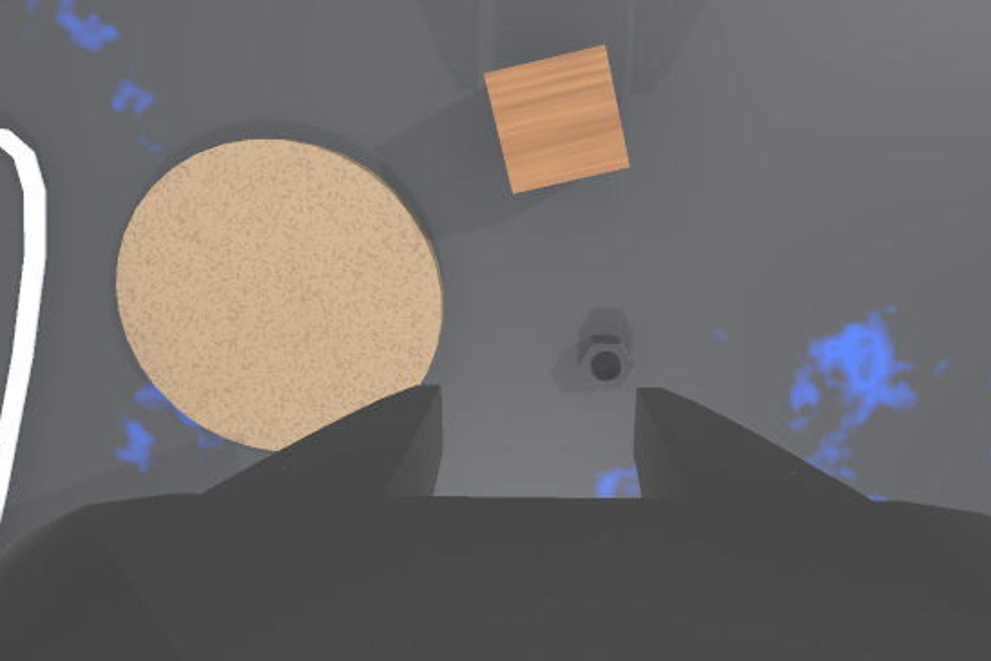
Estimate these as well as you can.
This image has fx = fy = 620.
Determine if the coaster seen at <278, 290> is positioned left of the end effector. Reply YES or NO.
YES

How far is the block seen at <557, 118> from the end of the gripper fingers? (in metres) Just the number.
0.063

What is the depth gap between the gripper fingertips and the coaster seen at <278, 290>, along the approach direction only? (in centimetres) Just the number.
5.3

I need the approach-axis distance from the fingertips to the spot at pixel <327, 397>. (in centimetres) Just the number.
5.2

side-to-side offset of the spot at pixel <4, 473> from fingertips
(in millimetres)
154 to the left

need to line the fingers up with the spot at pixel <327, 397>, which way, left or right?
left

